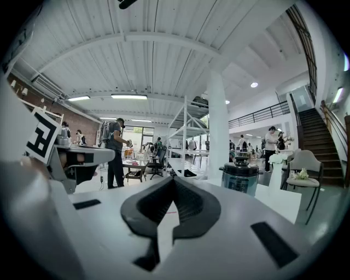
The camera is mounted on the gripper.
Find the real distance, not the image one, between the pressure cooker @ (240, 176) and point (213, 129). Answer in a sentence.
The estimated distance from point (213, 129) to the pressure cooker @ (240, 176) is 996 millimeters.
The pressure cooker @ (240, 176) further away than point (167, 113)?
No
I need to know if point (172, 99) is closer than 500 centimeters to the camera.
Yes
